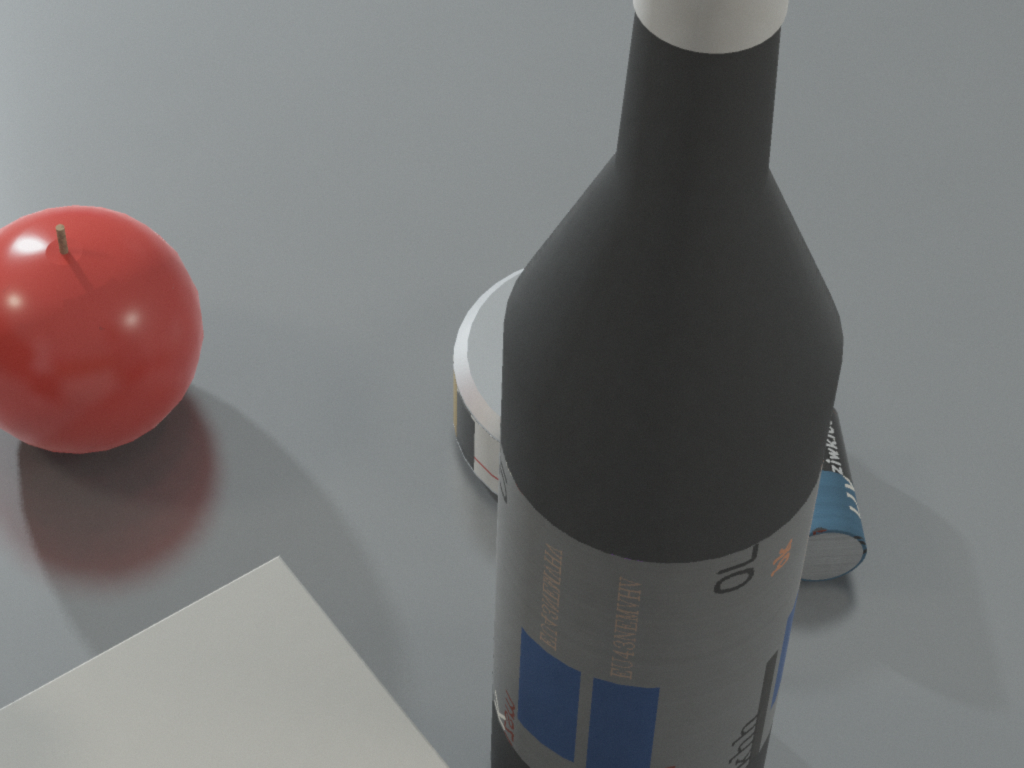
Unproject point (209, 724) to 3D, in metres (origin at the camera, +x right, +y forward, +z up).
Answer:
(-0.076, 0.632, -0.086)

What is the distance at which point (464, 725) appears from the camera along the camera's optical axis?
70.9cm

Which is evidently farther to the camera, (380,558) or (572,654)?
(380,558)

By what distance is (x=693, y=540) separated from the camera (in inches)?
21.91

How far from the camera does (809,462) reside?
0.561 m

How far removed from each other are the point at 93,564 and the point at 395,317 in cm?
13.1

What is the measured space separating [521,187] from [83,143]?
0.150 m

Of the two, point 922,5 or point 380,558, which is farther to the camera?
point 922,5

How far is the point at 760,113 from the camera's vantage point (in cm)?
49.3

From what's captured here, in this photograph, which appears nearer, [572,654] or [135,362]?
[572,654]

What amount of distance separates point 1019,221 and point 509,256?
0.564 feet

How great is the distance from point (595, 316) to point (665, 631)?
9.4cm

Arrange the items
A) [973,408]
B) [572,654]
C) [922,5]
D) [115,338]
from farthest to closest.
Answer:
[922,5]
[973,408]
[115,338]
[572,654]

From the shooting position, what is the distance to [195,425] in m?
0.776

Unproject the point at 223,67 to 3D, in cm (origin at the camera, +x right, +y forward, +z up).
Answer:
(-10.1, 87.8, 11.1)

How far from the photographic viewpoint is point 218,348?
796mm

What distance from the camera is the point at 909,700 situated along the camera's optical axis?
0.718 meters

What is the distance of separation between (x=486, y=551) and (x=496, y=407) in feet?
0.145

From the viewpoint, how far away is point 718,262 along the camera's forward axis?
51.4 cm

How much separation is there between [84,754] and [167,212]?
0.839 feet

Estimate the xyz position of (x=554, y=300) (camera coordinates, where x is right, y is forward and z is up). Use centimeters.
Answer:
(0.9, 53.7, 1.8)

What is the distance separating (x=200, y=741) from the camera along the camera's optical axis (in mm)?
629

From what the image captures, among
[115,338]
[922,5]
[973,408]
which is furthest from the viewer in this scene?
[922,5]
